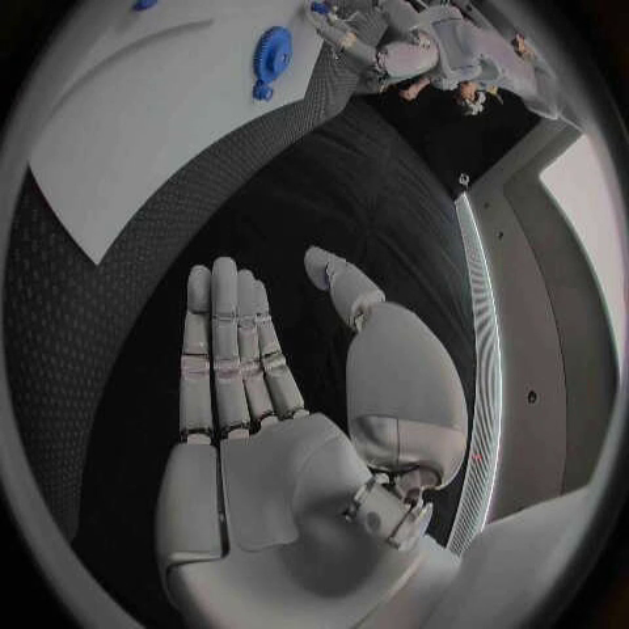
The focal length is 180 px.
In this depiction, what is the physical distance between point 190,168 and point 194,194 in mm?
35

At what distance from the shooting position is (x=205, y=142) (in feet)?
0.45

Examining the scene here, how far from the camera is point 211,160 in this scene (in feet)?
0.55

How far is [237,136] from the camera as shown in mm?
181

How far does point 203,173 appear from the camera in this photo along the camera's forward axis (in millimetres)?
167

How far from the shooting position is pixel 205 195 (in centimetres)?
19.4

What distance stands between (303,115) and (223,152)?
10.09 inches

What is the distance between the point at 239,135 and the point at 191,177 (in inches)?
3.37

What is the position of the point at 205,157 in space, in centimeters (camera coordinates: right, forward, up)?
(-12.3, 15.3, 14.7)

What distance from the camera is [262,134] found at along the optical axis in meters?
0.23

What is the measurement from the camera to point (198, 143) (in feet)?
0.43

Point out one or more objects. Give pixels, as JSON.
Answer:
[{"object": "gear", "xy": [271, 54]}]

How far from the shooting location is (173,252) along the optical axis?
0.620 ft

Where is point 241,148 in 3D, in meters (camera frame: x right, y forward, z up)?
(-0.102, 0.206, 0.197)
